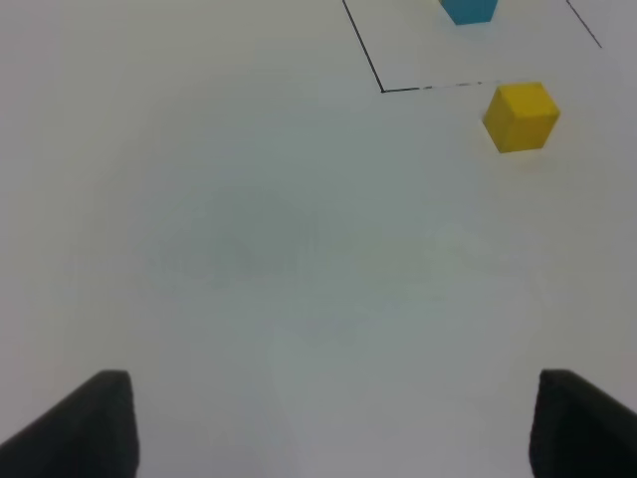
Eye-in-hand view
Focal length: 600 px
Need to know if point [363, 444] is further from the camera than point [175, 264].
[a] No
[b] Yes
a
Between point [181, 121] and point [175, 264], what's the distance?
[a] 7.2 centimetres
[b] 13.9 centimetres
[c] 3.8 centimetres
b
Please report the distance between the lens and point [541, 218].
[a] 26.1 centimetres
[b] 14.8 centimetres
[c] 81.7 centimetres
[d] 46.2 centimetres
d
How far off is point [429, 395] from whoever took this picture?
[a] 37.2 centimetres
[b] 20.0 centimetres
a
